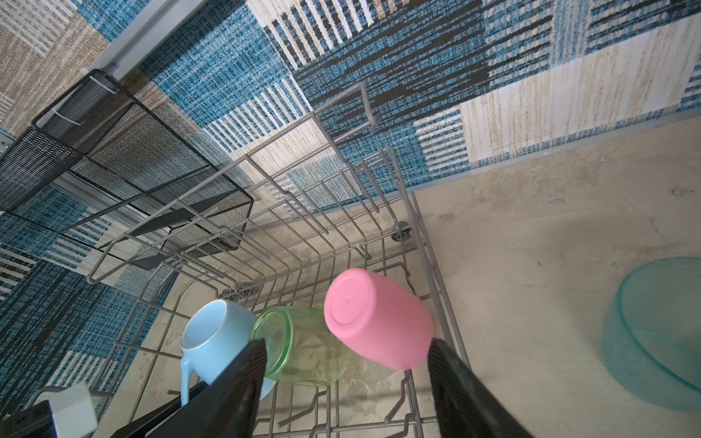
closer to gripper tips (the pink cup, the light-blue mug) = the pink cup
